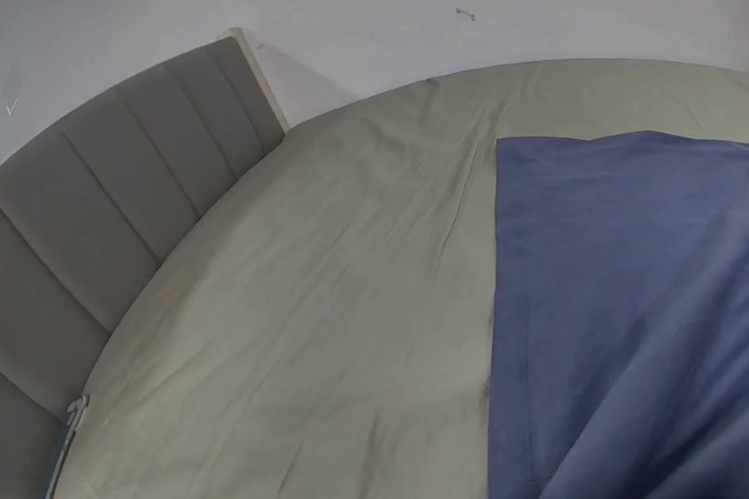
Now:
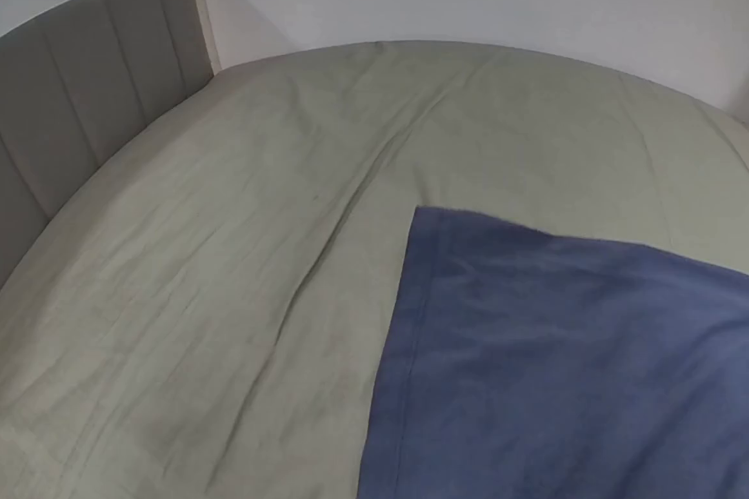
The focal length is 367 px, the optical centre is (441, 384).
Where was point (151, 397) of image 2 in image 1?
[318, 342]
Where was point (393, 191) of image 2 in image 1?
[497, 175]
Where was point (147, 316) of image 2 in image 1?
[300, 292]
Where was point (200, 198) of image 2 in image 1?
[324, 209]
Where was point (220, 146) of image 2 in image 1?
[325, 175]
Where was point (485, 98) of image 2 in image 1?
[544, 102]
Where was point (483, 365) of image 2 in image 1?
[612, 271]
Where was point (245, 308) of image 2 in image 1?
[397, 267]
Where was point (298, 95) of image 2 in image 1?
[380, 129]
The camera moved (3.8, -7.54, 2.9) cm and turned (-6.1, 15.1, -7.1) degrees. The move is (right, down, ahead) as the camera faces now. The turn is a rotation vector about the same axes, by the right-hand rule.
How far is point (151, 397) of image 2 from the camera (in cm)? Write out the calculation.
In image 1: (318, 342)
Lens distortion: too large to triangulate
Depth ≈ 18.0 cm
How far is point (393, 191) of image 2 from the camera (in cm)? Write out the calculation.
In image 1: (497, 175)
Lens distortion: too large to triangulate
Depth ≈ 27.2 cm
